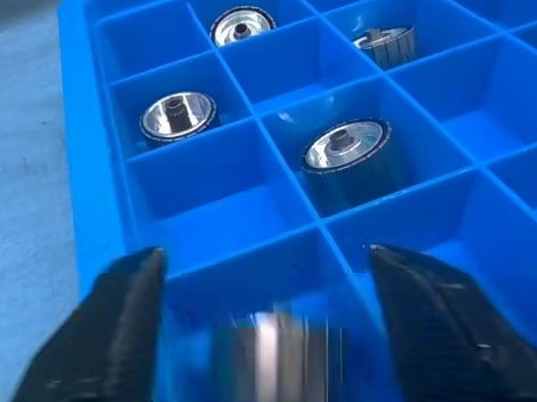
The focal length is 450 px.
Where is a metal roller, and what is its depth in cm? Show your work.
Position in the image: (178, 115)
Edge pixels: (140, 128), (215, 104)
Apparent span = sqrt((215 - 140)^2 + (128 - 104)^2) = 79 px
Real span: about 3.5 cm
Depth = focal length * real span / apparent span = 450 * 3.5 / 79 = 19.9 cm
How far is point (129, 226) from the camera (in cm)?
14.4
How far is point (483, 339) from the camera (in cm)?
6.5
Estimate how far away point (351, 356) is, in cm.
12.4
